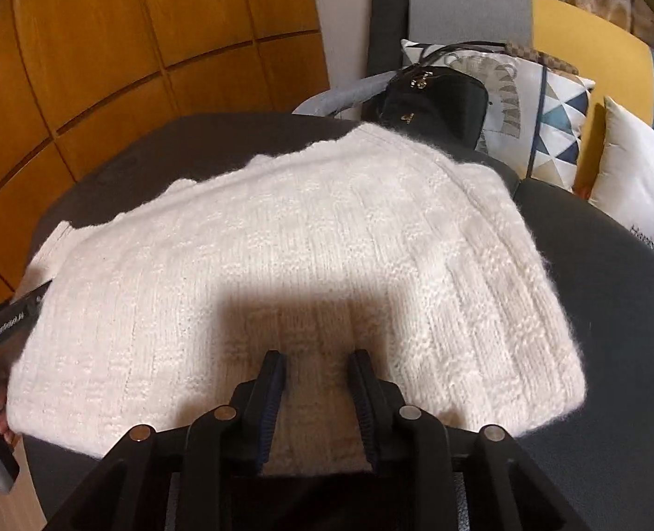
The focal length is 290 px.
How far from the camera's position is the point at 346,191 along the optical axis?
181 millimetres

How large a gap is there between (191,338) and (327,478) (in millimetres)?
86

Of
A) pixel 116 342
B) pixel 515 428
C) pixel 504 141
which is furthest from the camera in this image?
pixel 504 141

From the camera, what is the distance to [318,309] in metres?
0.12

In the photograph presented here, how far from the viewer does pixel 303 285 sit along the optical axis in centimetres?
13.3

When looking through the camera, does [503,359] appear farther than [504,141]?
No

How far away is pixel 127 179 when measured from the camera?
324mm

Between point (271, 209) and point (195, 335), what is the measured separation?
93 mm

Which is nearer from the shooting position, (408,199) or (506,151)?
(408,199)

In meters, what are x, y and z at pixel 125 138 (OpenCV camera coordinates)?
(-0.569, -0.377, 0.609)

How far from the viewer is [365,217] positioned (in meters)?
0.16

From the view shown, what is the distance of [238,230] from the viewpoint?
0.17 meters

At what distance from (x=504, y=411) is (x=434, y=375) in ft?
0.11

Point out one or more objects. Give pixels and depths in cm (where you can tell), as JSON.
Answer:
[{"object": "black handbag", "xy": [434, 102], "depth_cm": 51.9}, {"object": "white knit sweater", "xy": [304, 255], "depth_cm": 14.5}, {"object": "deer-print cushion", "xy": [648, 200]}]

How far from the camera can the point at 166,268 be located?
6.05 inches

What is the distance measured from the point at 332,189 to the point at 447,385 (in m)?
0.14

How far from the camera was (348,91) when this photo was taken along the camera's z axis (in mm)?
546

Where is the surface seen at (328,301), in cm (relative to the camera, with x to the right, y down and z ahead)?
(0.1, 1.6, 12.7)
